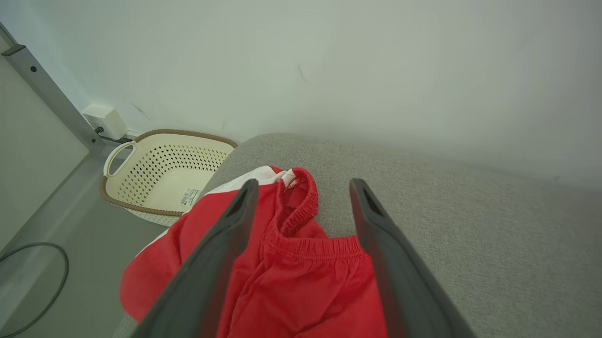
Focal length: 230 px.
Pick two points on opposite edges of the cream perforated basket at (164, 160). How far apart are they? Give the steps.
Real size: about 22.4 cm
Edge pixels: (129, 211), (186, 131)
Size in pixels = sqrt((186 - 129)^2 + (211 - 131)^2) = 98 px
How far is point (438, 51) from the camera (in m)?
0.315
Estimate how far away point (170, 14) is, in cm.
38.2
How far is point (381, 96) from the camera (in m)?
0.384
